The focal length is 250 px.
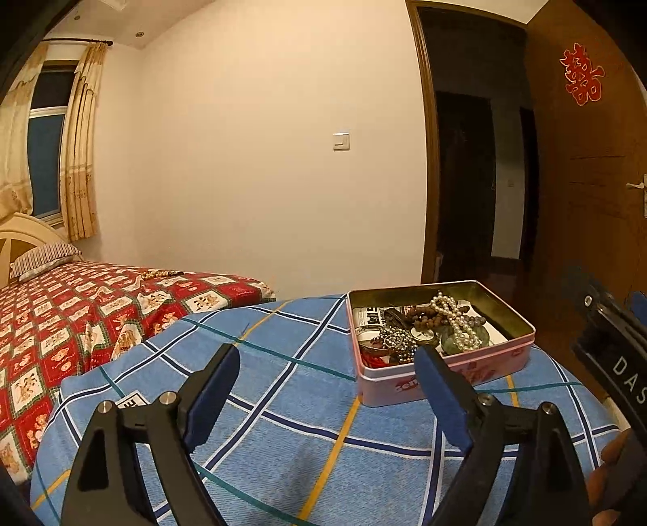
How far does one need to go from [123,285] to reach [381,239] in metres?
1.17

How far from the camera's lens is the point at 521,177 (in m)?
2.10

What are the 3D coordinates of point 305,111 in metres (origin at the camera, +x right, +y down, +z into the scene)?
(-0.116, -0.921, 1.134)

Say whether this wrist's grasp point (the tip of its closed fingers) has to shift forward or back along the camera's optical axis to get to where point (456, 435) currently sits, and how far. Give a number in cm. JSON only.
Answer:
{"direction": "back", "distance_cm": 6.9}

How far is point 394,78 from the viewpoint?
3.111ft

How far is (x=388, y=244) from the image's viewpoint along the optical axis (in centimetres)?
128.7

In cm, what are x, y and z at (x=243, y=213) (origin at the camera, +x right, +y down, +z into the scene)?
(-50.9, -40.8, 143.1)

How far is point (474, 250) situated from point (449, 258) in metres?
0.34

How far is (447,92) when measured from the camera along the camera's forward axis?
2032 mm

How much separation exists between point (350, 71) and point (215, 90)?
898 mm

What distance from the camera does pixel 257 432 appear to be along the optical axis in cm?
17.5

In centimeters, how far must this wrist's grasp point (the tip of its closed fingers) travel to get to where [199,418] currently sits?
7.8

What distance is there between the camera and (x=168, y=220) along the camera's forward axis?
5.279 feet

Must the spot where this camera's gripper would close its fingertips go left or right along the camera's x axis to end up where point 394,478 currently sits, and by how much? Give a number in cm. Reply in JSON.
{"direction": "right", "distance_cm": 4.8}

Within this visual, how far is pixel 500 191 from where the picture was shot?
2268 mm

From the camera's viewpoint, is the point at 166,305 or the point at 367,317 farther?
the point at 166,305

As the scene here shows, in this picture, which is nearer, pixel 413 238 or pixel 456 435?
pixel 456 435

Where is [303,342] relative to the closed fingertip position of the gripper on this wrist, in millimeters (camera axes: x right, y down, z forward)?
(-28, 42, 165)

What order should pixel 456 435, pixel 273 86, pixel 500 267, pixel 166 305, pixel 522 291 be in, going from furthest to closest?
pixel 500 267 → pixel 522 291 → pixel 273 86 → pixel 166 305 → pixel 456 435

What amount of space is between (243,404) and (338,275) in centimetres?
123.4

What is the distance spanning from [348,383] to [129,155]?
2538 mm

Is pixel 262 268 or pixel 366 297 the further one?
pixel 262 268

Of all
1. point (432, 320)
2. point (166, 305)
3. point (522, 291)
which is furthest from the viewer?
point (522, 291)

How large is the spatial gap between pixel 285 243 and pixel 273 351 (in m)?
1.20

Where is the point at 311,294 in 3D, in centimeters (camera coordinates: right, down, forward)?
(-9.0, 9.1, 150.7)

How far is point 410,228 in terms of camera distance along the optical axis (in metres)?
1.23

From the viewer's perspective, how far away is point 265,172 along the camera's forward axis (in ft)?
4.30
